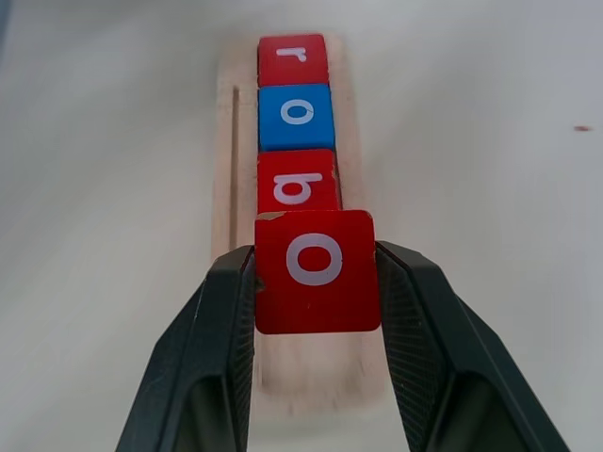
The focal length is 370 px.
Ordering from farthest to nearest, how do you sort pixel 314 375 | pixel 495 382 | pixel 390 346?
1. pixel 314 375
2. pixel 390 346
3. pixel 495 382

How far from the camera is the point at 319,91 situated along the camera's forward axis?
15.3 centimetres

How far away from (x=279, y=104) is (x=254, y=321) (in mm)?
92

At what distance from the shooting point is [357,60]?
186 mm

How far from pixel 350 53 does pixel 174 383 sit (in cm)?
17.8

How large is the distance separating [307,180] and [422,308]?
0.08m

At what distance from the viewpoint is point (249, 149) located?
16.0 centimetres

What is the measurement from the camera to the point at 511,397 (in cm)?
5.7

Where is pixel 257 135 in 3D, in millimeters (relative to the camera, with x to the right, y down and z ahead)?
(-17, -39, 161)

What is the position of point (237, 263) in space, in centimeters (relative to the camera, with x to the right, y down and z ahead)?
(-1.3, 0.9, 8.4)

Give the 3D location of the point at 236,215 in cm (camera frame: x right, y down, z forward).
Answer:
(-2.4, -0.4, 15.0)

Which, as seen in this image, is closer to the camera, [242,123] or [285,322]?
[285,322]

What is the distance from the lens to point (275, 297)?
0.310 ft

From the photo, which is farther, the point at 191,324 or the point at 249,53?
the point at 249,53

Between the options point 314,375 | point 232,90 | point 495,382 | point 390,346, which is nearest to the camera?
point 495,382

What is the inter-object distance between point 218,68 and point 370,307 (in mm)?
144

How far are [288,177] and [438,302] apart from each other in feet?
0.26

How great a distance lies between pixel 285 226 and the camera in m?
0.10

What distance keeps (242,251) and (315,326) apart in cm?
2.6

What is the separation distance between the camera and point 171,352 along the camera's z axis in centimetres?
6.3

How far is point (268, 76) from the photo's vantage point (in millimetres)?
157

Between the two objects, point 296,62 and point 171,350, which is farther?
point 296,62

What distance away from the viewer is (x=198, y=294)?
2.82 inches
